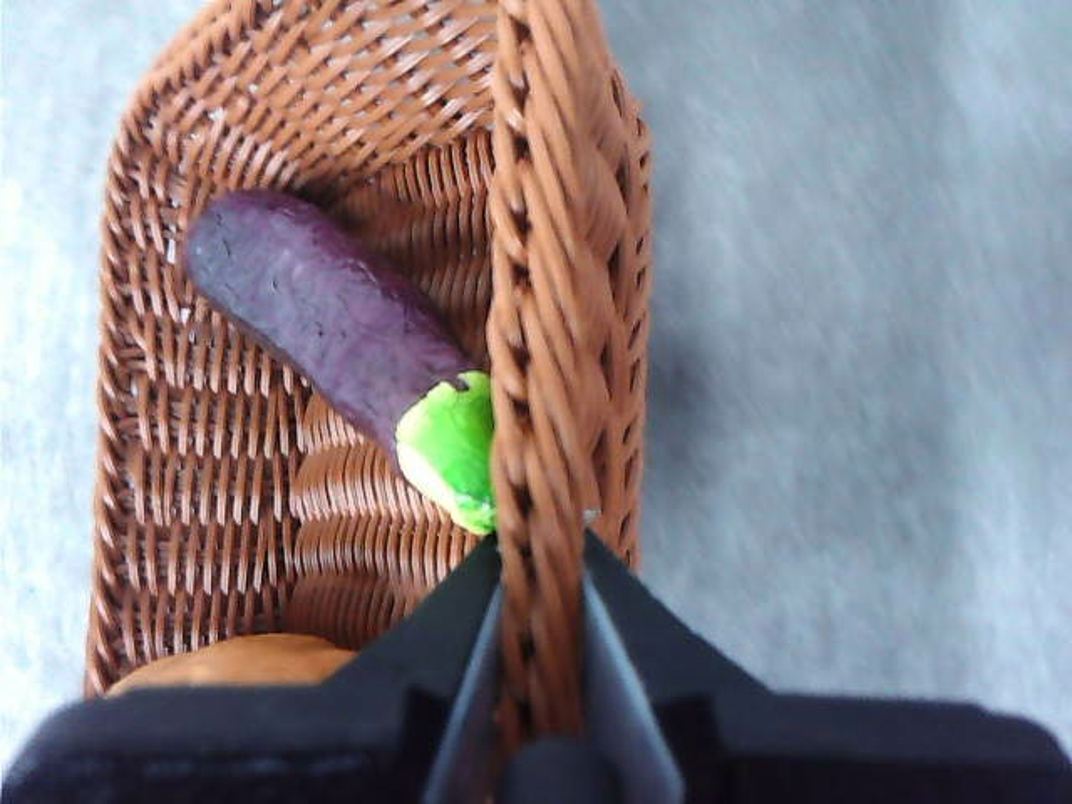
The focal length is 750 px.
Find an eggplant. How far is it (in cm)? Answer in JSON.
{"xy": [273, 263], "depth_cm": 21.8}
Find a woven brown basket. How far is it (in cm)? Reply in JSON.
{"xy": [466, 133], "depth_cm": 23.6}
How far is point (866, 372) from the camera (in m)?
0.191
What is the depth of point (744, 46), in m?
0.219
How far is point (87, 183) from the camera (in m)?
0.438
